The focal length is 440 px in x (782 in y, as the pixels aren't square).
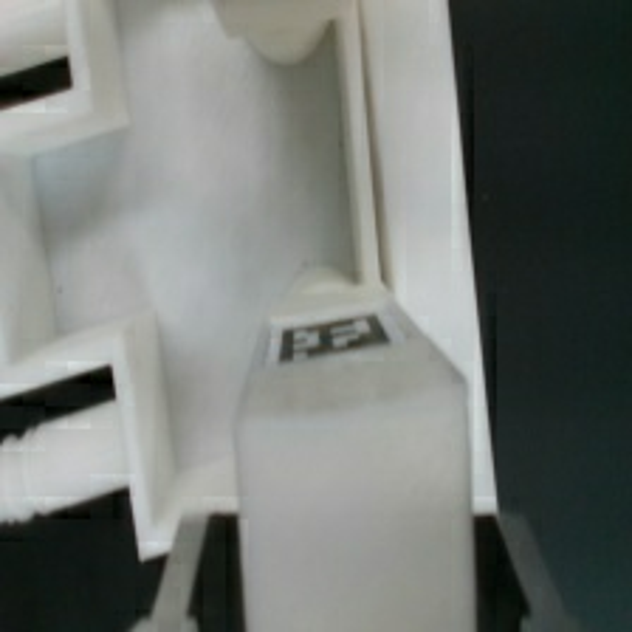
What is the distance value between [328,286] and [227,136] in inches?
1.71

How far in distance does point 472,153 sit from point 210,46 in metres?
0.083

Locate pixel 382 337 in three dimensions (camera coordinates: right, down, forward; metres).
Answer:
(0.011, 0.003, 0.077)

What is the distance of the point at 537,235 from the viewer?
14.4cm

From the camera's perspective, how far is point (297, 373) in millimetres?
69

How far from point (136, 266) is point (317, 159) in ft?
0.195

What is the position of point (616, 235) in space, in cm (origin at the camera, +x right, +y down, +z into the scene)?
(9.6, -1.4, 14.4)

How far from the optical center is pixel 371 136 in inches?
4.46

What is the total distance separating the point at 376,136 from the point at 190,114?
6.0 centimetres

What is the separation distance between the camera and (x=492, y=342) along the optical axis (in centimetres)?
14.6

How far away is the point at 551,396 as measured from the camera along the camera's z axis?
149mm

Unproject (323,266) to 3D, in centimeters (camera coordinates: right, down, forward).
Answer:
(0.1, -0.8, 14.0)

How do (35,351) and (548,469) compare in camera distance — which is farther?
(548,469)

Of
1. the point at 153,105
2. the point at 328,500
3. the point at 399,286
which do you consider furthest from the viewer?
the point at 153,105

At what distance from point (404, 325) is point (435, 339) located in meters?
0.041

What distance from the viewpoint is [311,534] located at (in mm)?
57

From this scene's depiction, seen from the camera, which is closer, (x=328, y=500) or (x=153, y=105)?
(x=328, y=500)

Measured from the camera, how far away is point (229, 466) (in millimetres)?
139

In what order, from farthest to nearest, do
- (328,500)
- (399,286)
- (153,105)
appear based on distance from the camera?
(153,105)
(399,286)
(328,500)

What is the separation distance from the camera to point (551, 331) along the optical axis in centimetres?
14.7

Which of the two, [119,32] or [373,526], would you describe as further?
[119,32]

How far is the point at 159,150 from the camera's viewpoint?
13.7 centimetres

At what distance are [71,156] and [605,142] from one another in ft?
0.545
